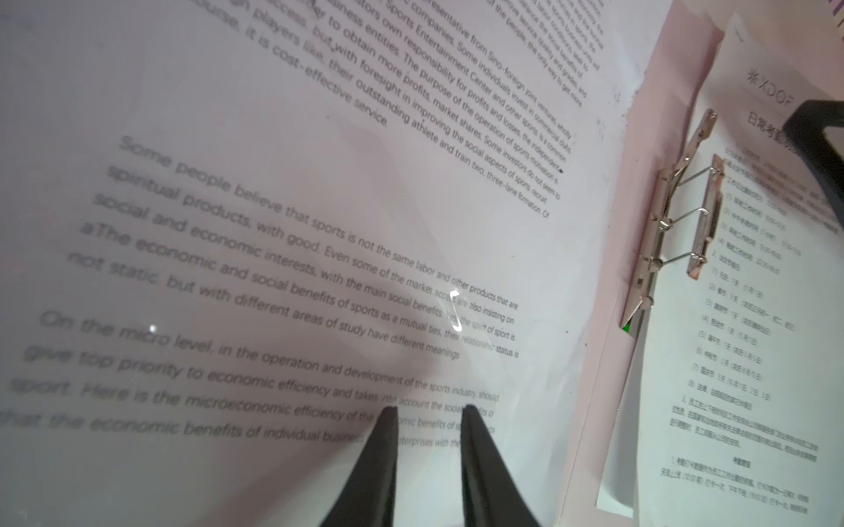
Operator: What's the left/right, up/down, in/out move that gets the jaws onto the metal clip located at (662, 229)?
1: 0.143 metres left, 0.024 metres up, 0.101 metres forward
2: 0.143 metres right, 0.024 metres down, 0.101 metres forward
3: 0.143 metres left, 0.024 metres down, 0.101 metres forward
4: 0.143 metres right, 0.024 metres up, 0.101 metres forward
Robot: 4
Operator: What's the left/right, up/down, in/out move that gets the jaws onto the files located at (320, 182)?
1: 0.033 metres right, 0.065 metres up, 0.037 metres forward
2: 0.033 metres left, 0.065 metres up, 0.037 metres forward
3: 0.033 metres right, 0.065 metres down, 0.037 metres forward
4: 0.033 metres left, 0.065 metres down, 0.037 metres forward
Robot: 2
